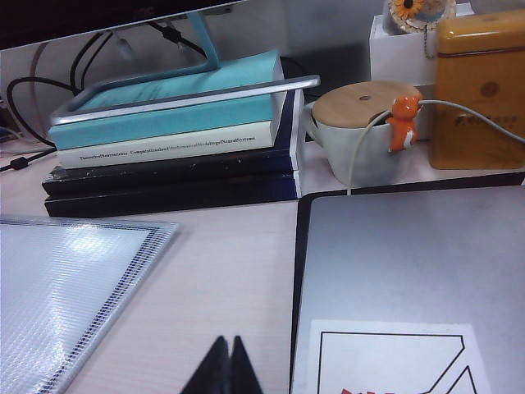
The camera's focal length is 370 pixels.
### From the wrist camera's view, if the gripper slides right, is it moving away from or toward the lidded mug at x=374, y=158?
toward

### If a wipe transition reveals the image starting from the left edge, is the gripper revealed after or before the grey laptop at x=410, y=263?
before

